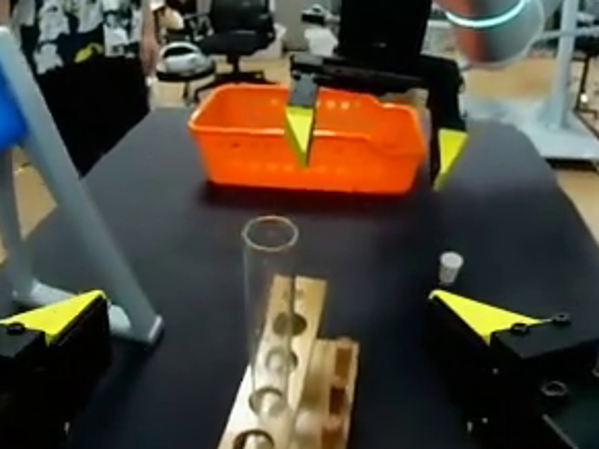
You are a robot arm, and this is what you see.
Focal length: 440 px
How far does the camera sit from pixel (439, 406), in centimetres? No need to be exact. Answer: 31 centimetres
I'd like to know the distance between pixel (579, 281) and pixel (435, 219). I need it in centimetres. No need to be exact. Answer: 19 centimetres
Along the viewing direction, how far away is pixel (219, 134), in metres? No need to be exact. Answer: 0.51 metres
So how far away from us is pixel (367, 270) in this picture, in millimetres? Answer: 443 millimetres
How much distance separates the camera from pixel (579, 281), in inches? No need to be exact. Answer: 16 inches
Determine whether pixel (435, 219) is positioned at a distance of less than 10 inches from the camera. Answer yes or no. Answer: No
